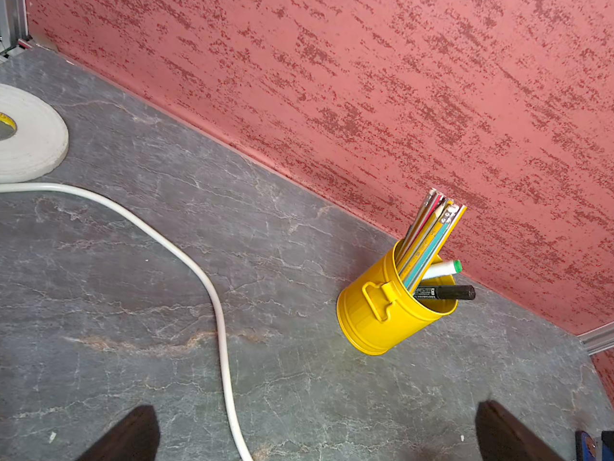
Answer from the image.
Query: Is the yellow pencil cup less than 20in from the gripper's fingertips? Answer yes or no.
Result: yes
